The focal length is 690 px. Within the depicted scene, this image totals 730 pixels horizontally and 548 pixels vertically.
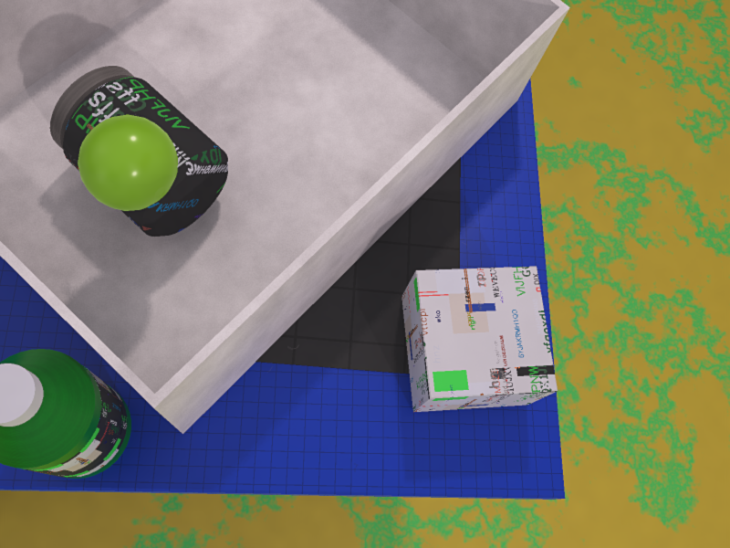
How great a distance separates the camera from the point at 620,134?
1503 millimetres

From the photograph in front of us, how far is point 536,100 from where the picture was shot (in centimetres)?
150.7

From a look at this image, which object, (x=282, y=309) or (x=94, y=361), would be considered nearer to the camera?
(x=282, y=309)

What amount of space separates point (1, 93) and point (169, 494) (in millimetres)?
796

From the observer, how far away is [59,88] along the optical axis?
566 mm

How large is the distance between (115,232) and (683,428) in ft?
3.763

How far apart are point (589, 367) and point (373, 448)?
91.9 cm

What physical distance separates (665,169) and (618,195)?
0.446 feet

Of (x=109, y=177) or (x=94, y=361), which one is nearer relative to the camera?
(x=109, y=177)

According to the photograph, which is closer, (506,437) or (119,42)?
(506,437)

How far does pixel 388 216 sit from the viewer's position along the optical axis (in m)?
0.520

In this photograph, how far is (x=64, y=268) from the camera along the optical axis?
51.6 centimetres

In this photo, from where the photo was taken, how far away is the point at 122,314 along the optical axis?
50.9 cm

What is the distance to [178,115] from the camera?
494 mm

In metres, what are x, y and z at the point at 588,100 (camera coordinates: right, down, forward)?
(0.494, -0.383, 1.524)

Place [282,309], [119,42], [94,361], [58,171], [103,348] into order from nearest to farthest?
[103,348] → [282,309] → [94,361] → [58,171] → [119,42]

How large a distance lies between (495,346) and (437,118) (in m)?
0.226

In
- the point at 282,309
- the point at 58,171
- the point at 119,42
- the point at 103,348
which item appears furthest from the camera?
the point at 119,42

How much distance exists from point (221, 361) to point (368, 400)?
0.437ft

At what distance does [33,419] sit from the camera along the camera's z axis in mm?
359

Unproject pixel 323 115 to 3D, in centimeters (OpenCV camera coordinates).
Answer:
(-3.5, -13.5, 58.6)

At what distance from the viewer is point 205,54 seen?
59.3cm

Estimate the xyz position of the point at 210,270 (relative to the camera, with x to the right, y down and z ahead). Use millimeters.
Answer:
(-119, -2, 529)
